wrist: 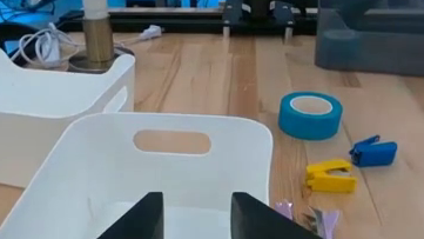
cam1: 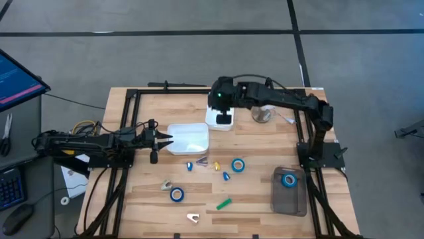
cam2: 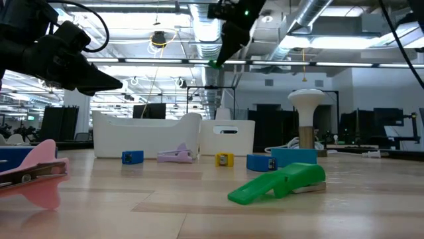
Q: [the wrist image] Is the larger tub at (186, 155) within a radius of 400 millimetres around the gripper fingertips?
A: Yes
